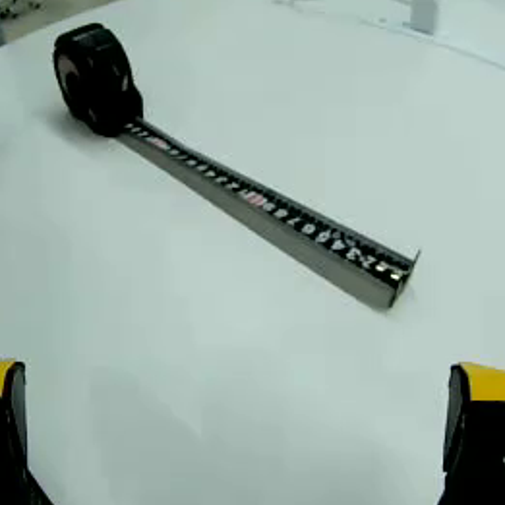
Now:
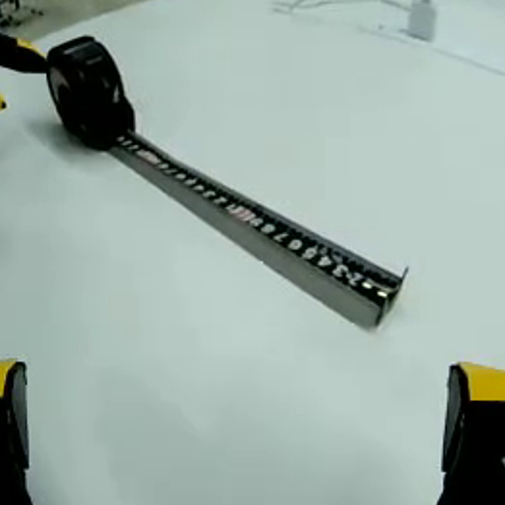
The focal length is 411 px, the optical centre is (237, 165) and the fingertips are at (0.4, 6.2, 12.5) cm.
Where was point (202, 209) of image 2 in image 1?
[213, 194]
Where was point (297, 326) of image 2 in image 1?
[305, 311]
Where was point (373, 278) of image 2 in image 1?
[386, 261]
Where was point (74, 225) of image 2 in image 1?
[80, 213]
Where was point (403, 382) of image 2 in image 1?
[409, 370]
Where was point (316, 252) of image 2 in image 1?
[329, 236]
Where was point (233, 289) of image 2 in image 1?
[246, 272]
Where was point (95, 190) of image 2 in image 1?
[103, 177]
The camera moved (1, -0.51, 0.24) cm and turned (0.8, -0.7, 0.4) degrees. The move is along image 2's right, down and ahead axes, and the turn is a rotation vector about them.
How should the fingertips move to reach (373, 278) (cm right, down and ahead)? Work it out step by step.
Same point in image 1: (386, 261)
Lens distortion: significant, but it mostly cancels in the depth
Without the rotation = (386, 261) rotated by (-0.8, 0.7, -0.4) degrees = (393, 266)
Shift in x = 393 - 373 = 20 px
Pixels from centre = 393 - 237 = 156 px
Depth = (focal length × move right - pixels from centre × move ahead) / shift = (411 × 1 - 156 × 0.24) / 20 = (411 - 37.44) / 20 = 373.56 / 20 = 18.7 cm
Right of the camera ≈ 6.6 cm
Down from the camera ≈ 5.5 cm
Offset = (right, down, depth) - fingertips = (6.6, 5.5, 18.7) - (0.4, 6.2, 12.5) = (6.2, -0.7, 6.2) cm
Is that point where the fingertips would close? no
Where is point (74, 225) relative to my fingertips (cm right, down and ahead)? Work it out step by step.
Same point in image 1: (80, 213)
Lens distortion: too large to triangulate
Estimated depth ≈ 24.5 cm
Right of the camera ≈ -10.4 cm
Down from the camera ≈ 3.8 cm
Offset = (right, down, depth) - fingertips = (-10.4, 3.8, 24.5) - (0.4, 6.2, 12.5) = (-10.8, -2.4, 12.0) cm
Is that point where the fingertips would close? no
